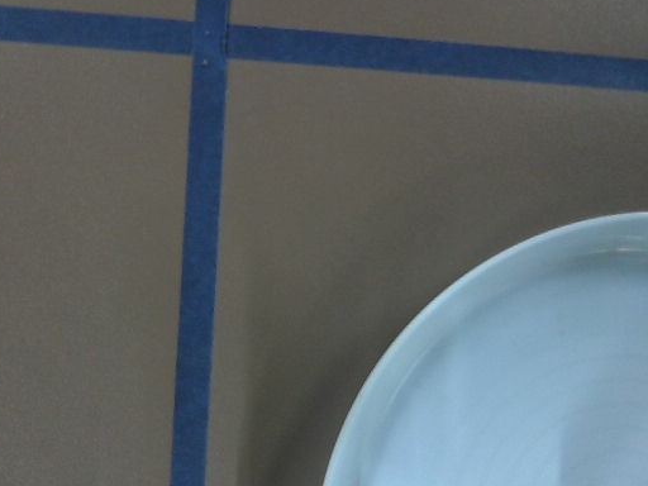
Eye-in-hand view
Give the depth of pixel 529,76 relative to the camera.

That's 0.193 meters.

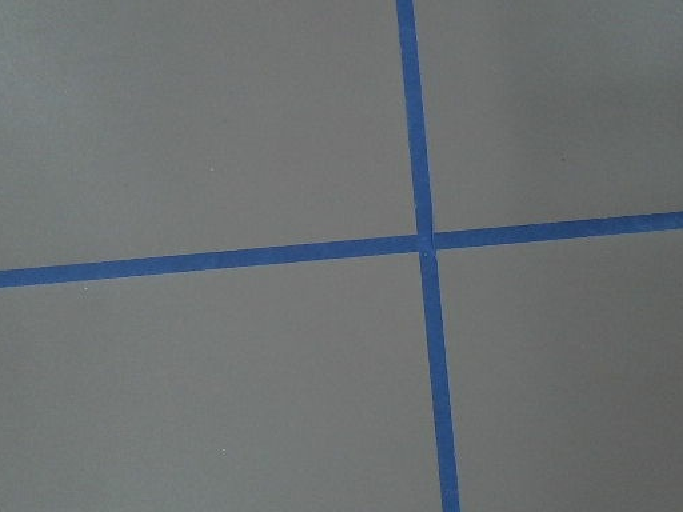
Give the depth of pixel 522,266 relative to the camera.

That's 0.360 meters.

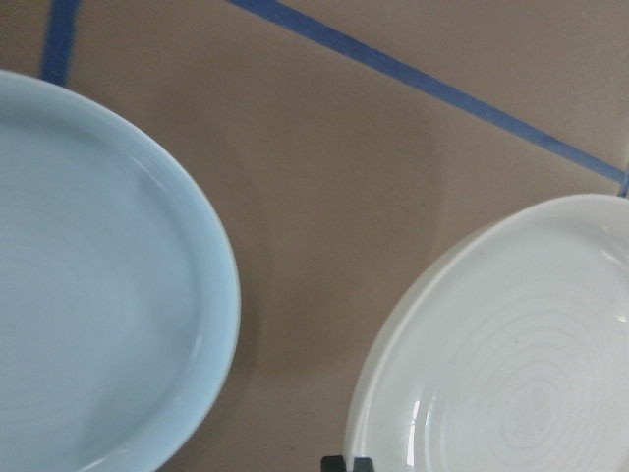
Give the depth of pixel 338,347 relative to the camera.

That's 0.265 meters.

